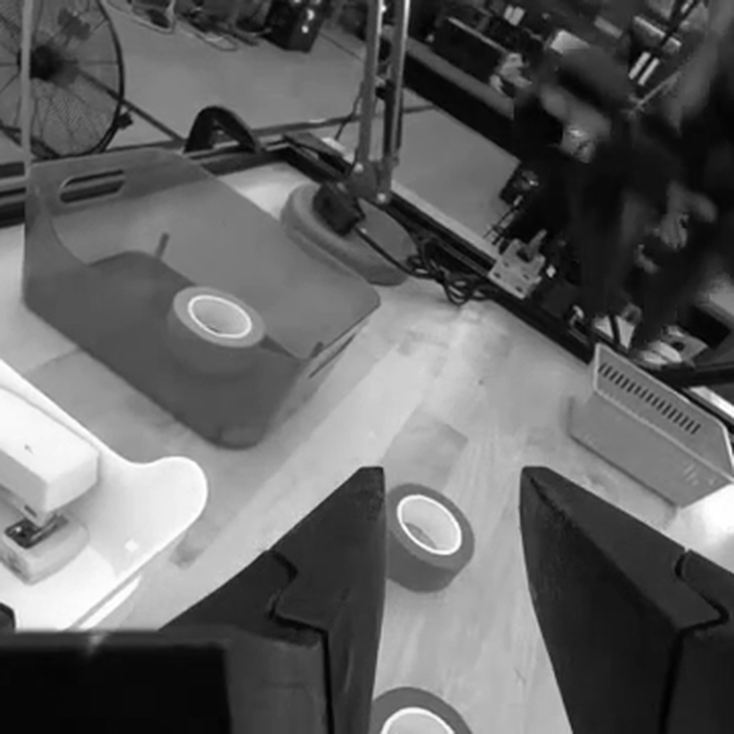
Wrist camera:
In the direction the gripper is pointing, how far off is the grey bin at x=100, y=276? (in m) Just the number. 0.263
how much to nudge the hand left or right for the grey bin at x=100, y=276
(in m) left by 0.170
